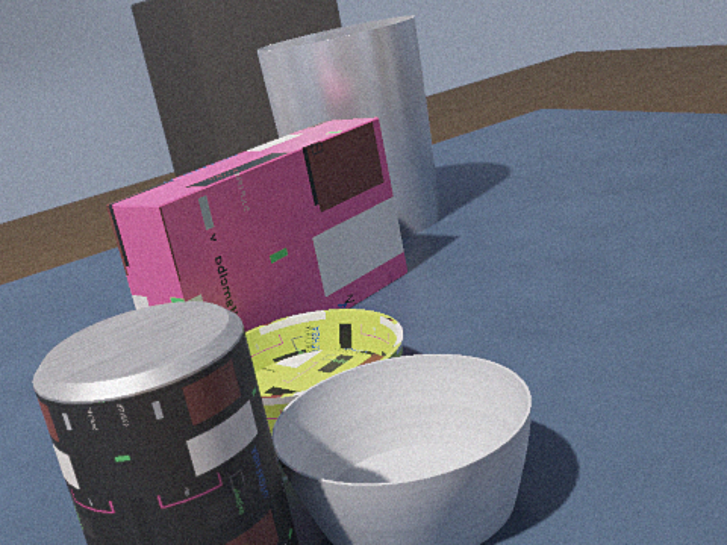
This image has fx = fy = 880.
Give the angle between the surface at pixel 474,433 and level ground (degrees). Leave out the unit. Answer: 71
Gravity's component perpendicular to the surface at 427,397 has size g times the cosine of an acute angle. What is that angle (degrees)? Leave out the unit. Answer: 74
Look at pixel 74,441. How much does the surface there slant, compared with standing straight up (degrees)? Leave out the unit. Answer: 0
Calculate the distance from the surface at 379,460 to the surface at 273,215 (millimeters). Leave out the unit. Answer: 195
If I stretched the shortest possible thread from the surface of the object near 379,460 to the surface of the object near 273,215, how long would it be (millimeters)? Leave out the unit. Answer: 128
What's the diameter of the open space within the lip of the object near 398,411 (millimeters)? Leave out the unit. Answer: 103
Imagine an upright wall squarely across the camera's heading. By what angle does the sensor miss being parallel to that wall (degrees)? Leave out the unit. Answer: 18
